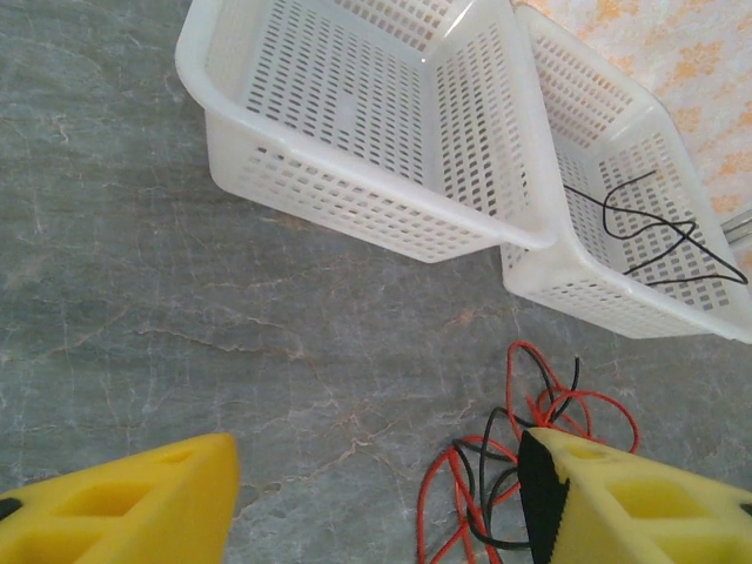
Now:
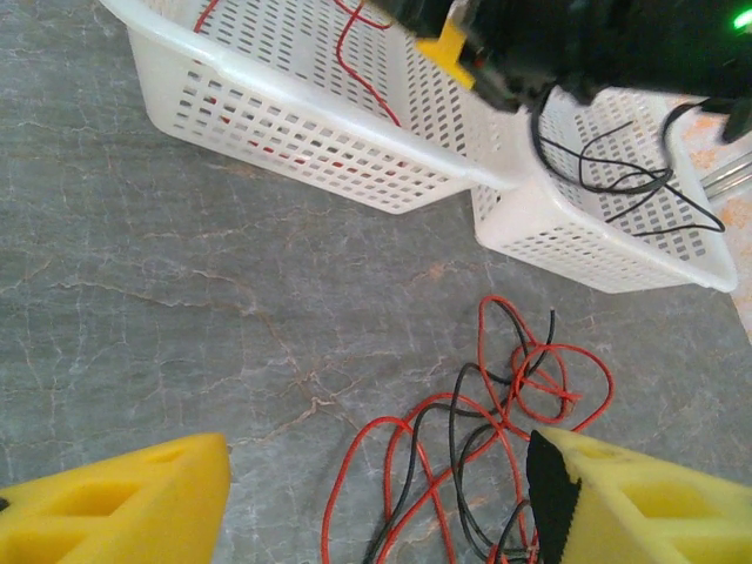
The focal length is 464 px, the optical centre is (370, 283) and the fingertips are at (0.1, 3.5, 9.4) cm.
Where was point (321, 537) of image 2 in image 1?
out of view
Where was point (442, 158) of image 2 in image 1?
[477, 221]
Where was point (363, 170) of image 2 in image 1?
[403, 227]
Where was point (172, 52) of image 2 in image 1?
[246, 134]
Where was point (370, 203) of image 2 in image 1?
[406, 253]
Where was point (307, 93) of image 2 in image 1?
[357, 167]
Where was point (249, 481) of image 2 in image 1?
[295, 516]
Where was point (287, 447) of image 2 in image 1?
[329, 485]
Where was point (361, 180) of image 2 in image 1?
[399, 234]
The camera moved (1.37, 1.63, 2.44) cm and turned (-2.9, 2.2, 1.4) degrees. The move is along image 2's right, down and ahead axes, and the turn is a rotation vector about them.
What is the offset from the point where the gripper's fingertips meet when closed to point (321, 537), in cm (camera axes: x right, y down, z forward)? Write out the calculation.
Match in image 1: out of view, so can't triangulate
Depth by eye ~ 24.1 cm
Right of the camera ~ -2.5 cm
Down from the camera ~ 13.4 cm
Offset = (right, down, depth) - fingertips = (-2.5, 13.4, 24.1) - (0.1, 3.5, 9.4) = (-2.6, 9.9, 14.7) cm
Would closing now pinch that exact spot? no
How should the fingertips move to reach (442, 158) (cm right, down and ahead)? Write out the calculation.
Match in image 1: (477, 221)
Lens distortion: small
Corrected for the turn = (477, 221) rotated by (2.9, -2.2, -1.4) degrees = (457, 195)
Parallax in y = 195 - 158 = 37 px
Pixels from centre = 195 - 283 = -88 px
Depth = (focal length * move down - pixels from centre * move ahead) / parallax = (464 * 1.63 - (-88) * 2.44) / 37 = (756.32 - (-214.72)) / 37 = 971.04 / 37 = 26.2 cm
Right of the camera = (x - centre x) * depth / focal length = (442 - 370) * 26.2 / 464 = 4.1 cm
Down from the camera = (y - centre y) * depth / focal length = (158 - 283) * 26.2 / 464 = -7.1 cm
Offset = (right, down, depth) - fingertips = (4.1, -7.1, 26.2) - (0.1, 3.5, 9.4) = (4.0, -10.6, 16.8) cm
Would closing now pinch that exact spot? no
